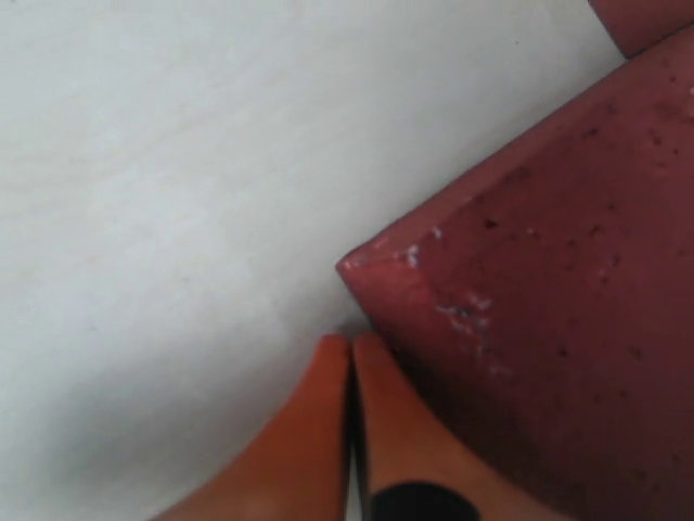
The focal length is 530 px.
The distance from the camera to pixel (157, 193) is 122 millimetres.
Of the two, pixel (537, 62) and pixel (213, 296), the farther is pixel (537, 62).
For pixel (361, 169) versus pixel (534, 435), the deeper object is pixel (361, 169).
